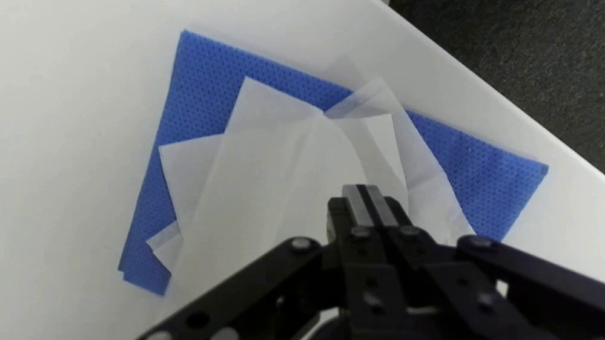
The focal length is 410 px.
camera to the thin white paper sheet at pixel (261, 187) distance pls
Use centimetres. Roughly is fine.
About 28 centimetres.
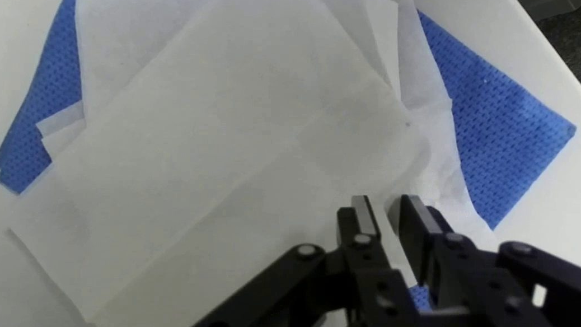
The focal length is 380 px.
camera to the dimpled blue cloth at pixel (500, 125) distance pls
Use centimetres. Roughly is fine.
About 19 centimetres.
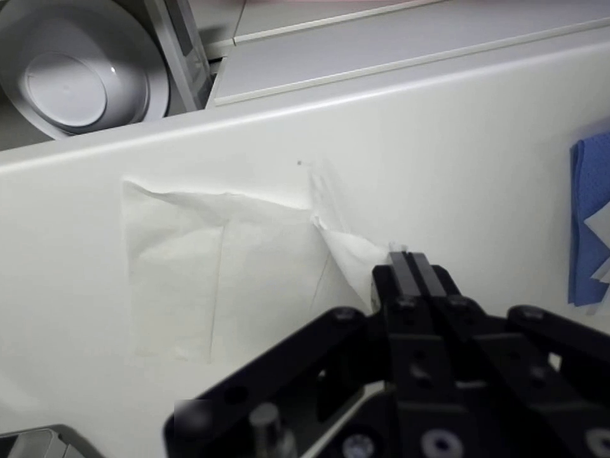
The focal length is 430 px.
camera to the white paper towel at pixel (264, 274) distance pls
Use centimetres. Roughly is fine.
About 36 centimetres.
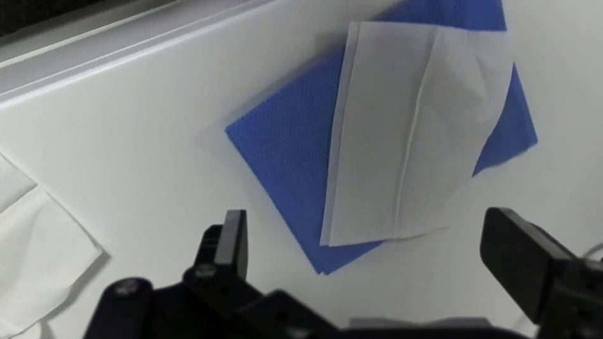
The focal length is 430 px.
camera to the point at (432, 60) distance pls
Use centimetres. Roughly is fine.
About 35 centimetres.
